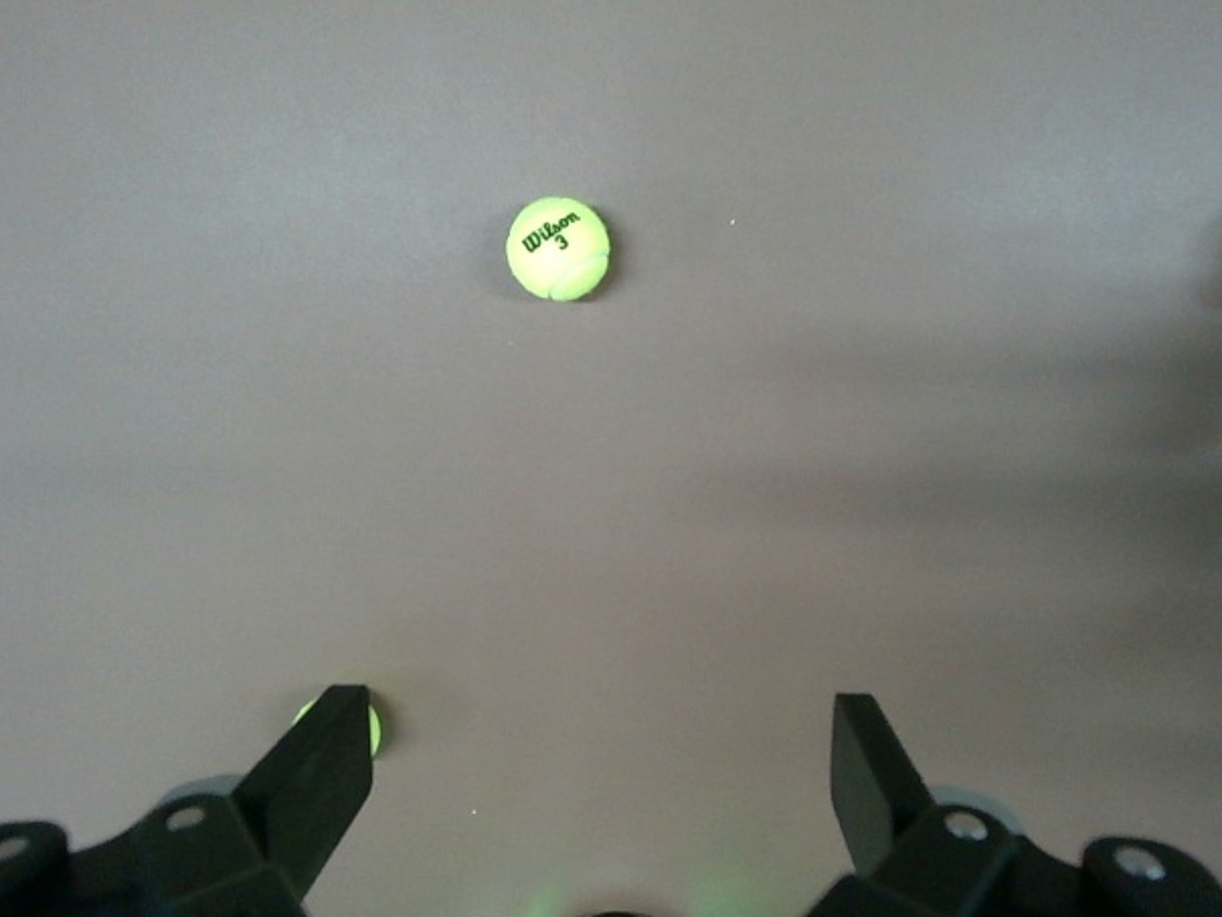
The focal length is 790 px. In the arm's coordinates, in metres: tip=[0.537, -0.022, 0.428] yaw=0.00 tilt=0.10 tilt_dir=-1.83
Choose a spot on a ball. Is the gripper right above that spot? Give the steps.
Ball: at (561, 247)
Where the gripper would land: (652, 418)
Offset right in the picture ≈ -0.056 m
Offset up in the picture ≈ 0.122 m
Picture right, in the arm's axes = (cos(yaw), sin(yaw)) = (cos(0.00), sin(0.00)) = (1.000, 0.000)
Picture up, in the arm's axes = (-sin(yaw), cos(yaw)) = (0.000, 1.000)
Move = offset right · picture right + offset up · picture up = -0.056 · (1.000, 0.000) + 0.122 · (0.000, 1.000) = (-0.056, 0.122) m
Goal = tip + move = (0.537, -0.022) + (-0.056, 0.122) = (0.481, 0.100) m
Distance to move = √((-0.056)² + 0.122²) = 0.134 m
Lined up (within 0.02 m)? 0.134 ≥ 0.02, so no
